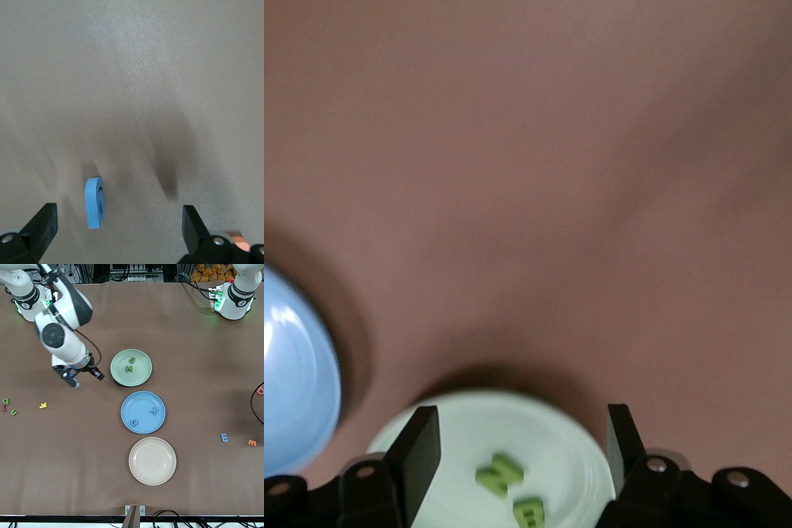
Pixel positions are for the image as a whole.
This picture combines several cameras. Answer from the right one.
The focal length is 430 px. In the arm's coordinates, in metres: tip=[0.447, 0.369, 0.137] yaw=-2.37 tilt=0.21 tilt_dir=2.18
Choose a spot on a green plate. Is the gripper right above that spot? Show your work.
Green plate: pixel (559, 430)
Going straight down, the gripper lands at: (541, 285)
Error right in the picture ≈ 0.012 m
Error up in the picture ≈ -0.117 m
Picture right, in the arm's axes = (cos(yaw), sin(yaw)) = (cos(-2.37), sin(-2.37)) = (-0.717, -0.697)
Picture up, in the arm's axes = (-sin(yaw), cos(yaw)) = (0.697, -0.717)
Move = error right × picture right + error up × picture up = 0.012 × (-0.717, -0.697) + (-0.117) × (0.697, -0.717) = (-0.090, 0.076) m
Target = tip + move = (0.447, 0.369) + (-0.090, 0.076) = (0.357, 0.445) m
Length of the move = √((-0.090)² + 0.076²) = 0.118 m
Lined up (within 0.02 m)? 0.118 ≥ 0.02, so no
